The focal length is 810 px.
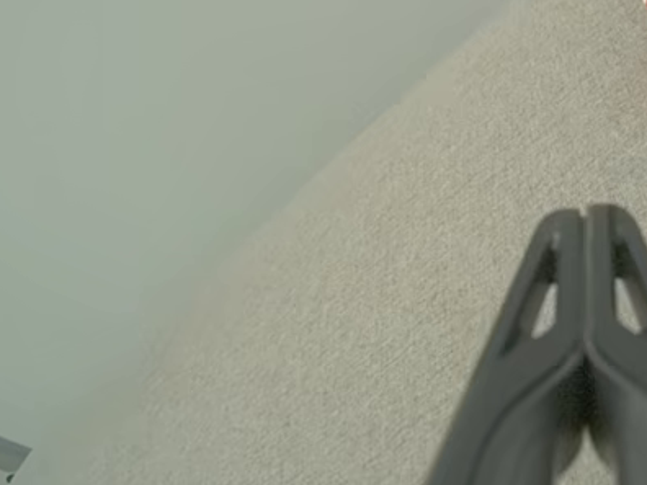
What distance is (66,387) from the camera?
1.172 meters

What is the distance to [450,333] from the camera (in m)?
0.293

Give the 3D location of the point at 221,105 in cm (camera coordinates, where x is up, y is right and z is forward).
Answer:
(14.0, -9.7, 87.0)

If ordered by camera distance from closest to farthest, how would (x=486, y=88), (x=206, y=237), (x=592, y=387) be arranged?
(x=592, y=387)
(x=486, y=88)
(x=206, y=237)

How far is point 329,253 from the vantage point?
0.428m

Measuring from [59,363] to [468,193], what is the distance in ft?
2.973

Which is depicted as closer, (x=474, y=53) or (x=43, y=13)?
(x=474, y=53)

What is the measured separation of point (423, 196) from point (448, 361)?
103mm

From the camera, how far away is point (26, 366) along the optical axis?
3.786 ft

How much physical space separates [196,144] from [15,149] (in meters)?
0.181

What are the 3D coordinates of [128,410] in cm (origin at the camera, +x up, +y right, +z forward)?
(-10.2, -11.3, 56.2)

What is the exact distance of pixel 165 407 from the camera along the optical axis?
504 mm

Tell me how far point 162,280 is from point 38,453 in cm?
32.6

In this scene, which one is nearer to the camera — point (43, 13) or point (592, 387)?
point (592, 387)

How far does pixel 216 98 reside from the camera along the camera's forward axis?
866mm

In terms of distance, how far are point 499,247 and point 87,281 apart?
0.822 metres

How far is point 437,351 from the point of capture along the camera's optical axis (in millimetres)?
295

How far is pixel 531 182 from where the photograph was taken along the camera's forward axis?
299 millimetres

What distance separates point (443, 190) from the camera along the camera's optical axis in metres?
0.357

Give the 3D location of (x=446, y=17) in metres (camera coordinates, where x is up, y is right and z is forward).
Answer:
(0.219, 0.117, 0.772)

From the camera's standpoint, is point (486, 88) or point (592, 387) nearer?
point (592, 387)

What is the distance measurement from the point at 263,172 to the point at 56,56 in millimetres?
224

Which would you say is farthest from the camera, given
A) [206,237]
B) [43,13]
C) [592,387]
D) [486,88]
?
[206,237]
